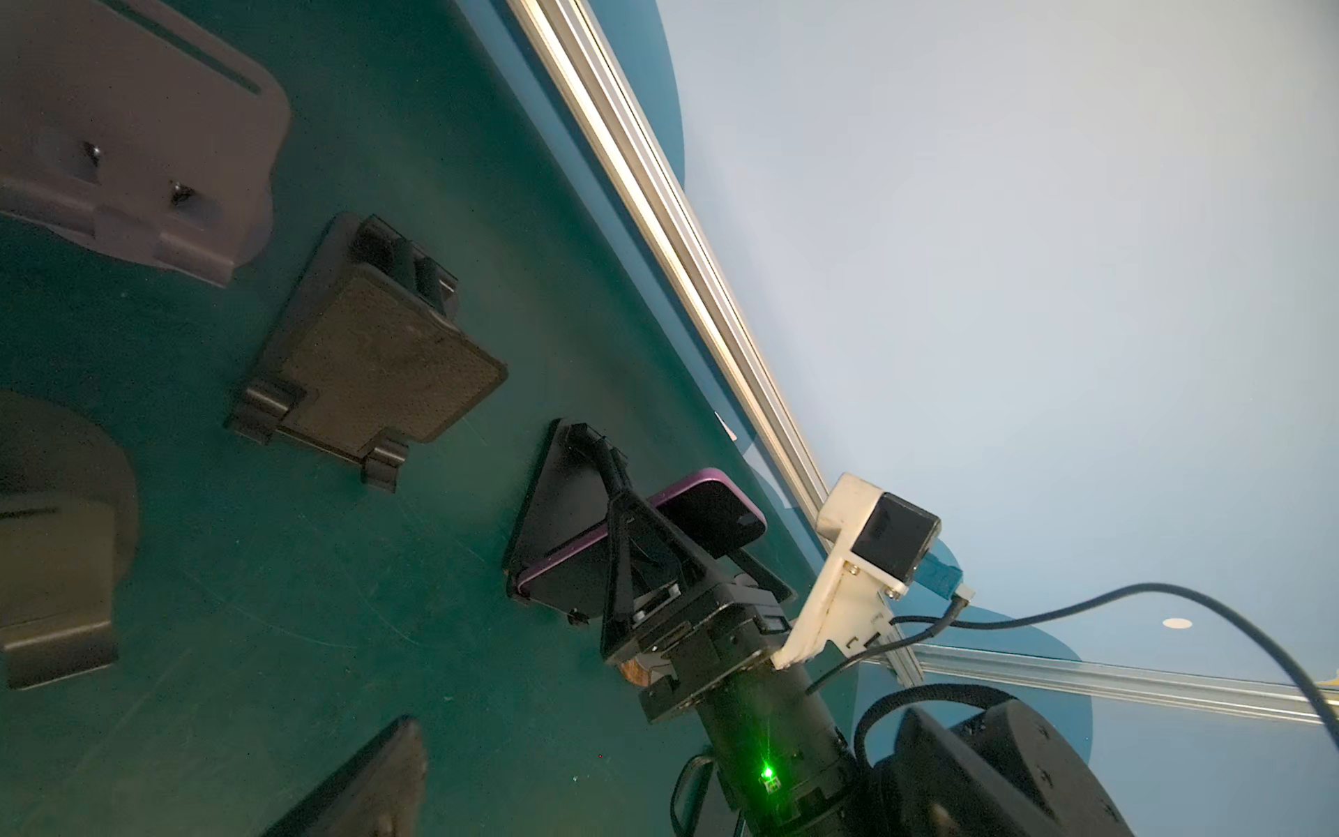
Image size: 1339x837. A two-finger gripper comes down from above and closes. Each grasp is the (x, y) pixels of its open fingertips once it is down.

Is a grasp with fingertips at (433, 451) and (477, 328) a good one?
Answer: Yes

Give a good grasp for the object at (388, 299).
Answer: [[277, 308], [491, 410]]

